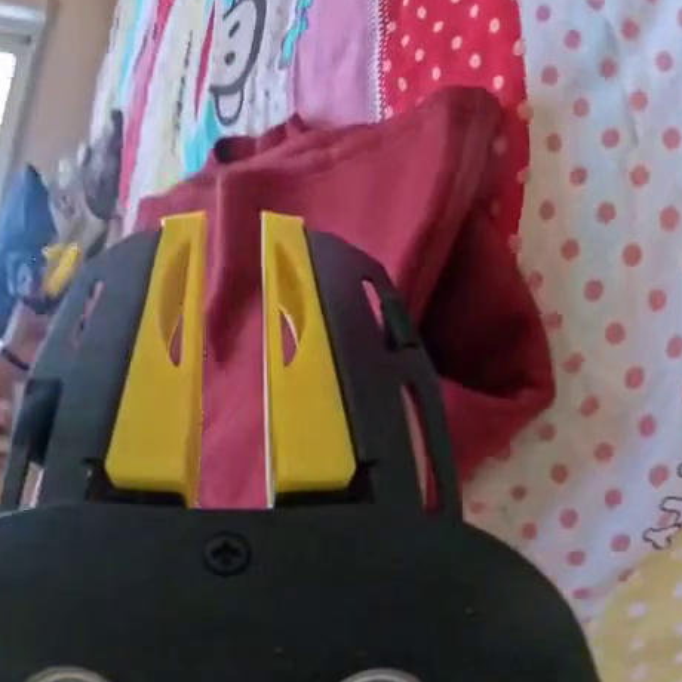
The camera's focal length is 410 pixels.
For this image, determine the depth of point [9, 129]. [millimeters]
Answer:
Point [9, 129] sits about 1244 mm away.
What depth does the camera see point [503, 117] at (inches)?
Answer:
About 6.8 in from the camera.
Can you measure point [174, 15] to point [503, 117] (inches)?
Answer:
About 26.4 in apart.
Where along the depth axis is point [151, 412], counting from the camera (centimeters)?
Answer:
Roughly 6.8 cm.
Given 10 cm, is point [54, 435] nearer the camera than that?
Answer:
yes
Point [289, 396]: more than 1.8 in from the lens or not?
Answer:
yes
